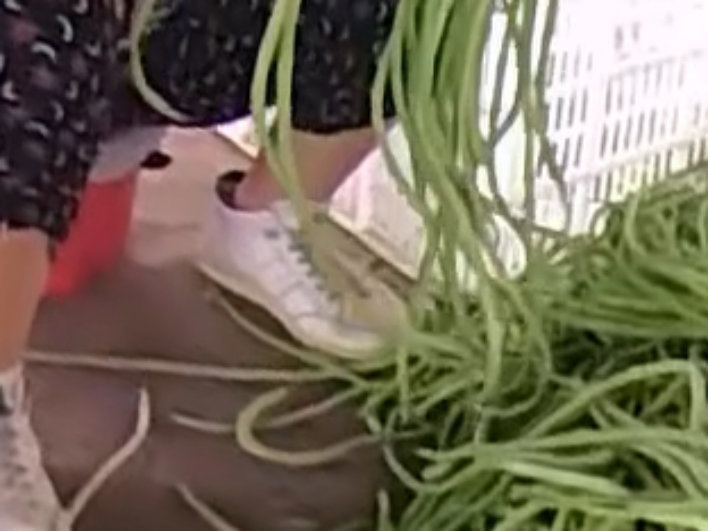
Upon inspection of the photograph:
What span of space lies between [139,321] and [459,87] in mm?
447

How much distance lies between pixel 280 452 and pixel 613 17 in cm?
47.2

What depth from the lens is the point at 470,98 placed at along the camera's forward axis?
1.01m

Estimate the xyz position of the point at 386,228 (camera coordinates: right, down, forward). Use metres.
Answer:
(0.030, -0.034, 1.392)

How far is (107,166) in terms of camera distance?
4.123 ft

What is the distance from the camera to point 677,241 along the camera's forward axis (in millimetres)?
1114

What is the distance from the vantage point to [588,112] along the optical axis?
52.63 inches

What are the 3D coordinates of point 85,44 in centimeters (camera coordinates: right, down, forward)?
(-15.1, -12.5, 88.1)

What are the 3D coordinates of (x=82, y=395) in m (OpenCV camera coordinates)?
(-0.204, 0.098, 1.192)

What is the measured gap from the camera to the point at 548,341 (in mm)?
1206

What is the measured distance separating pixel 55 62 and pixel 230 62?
0.993ft

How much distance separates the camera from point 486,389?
114.9 centimetres

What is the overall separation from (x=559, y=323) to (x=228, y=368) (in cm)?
26.9

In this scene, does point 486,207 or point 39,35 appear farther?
point 486,207

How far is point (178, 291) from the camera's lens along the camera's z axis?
1.35m

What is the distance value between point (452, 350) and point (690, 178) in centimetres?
25.5

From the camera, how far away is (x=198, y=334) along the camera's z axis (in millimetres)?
1306

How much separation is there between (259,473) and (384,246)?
322 millimetres

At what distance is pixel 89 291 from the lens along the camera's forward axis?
1.39 metres
